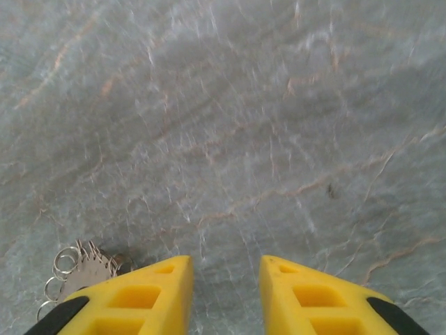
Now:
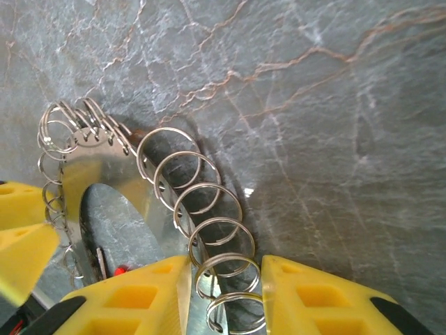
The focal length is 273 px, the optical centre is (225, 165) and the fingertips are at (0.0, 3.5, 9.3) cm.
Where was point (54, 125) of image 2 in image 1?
[64, 258]
